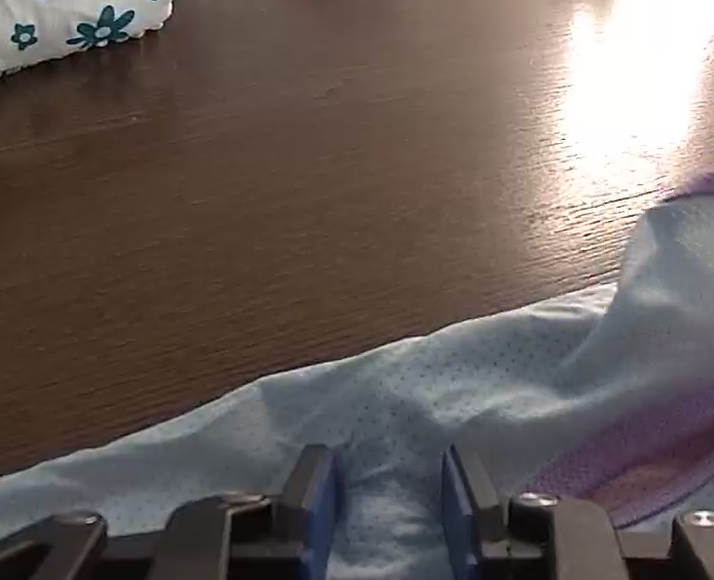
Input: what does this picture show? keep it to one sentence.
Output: a gripper's two jaws over a light blue, purple-trimmed piece of clothing on a dark wooden surface.
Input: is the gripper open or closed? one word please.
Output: open
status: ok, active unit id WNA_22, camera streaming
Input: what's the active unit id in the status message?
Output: it's WNA_22
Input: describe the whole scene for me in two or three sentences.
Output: a light blue garment with small dots and purple trim is lying on a dark brown wooden surface, right by the gripper's jaws. in the top left corner there's part of a white fabric item with teal flowers on it. bright light reflects off the surface at the top right.
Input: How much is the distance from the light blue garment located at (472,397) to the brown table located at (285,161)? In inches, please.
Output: roughly 6.0 in
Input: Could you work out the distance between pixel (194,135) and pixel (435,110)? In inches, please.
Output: roughly 4.1 in
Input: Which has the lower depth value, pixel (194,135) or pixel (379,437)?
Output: pixel (379,437)
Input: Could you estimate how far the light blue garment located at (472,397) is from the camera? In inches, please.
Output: roughly 6.8 in
